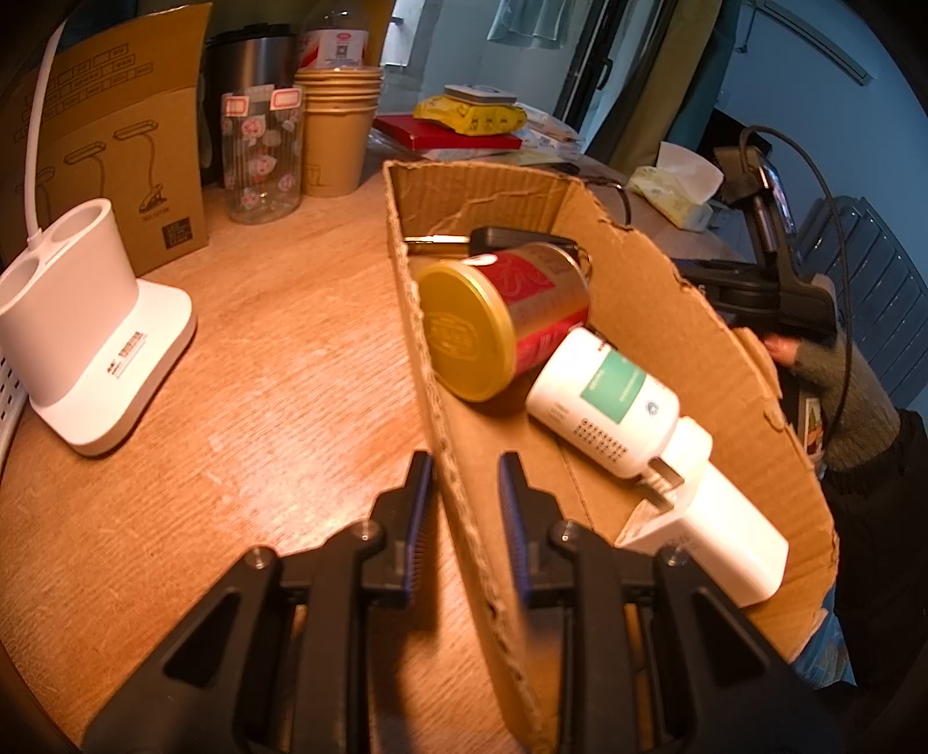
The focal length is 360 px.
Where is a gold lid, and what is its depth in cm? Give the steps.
Location: (465, 315)
Edges: (452, 260), (485, 399)
Size in the image = sqrt((485 - 452)**2 + (399 - 260)**2) = 143 px
Real size ~ 5.4 cm
Distance from the camera = focal length * real size / size in the image = 360 * 5.4 / 143 = 13.6 cm
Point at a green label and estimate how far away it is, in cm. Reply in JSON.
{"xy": [613, 388], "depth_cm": 12.2}
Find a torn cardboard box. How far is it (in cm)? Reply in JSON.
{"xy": [659, 320], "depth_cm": 15.7}
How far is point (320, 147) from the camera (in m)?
0.22
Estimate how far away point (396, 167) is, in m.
0.17
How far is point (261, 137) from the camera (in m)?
0.17
